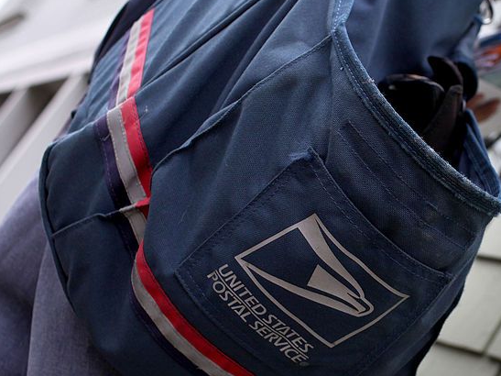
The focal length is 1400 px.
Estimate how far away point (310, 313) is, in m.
1.278
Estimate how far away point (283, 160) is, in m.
1.256
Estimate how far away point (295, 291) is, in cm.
126.6
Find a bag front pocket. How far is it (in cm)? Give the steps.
Position in the image: (311, 282)
Opposite edges: (207, 239), (422, 333)
Size in the image = sqrt((422 - 207)**2 + (333 - 239)**2) = 235 px
Real size ~ 21.3 cm
Distance = focal length * real size / size in the image = 1400 * 21.3 / 235 = 126.9 cm
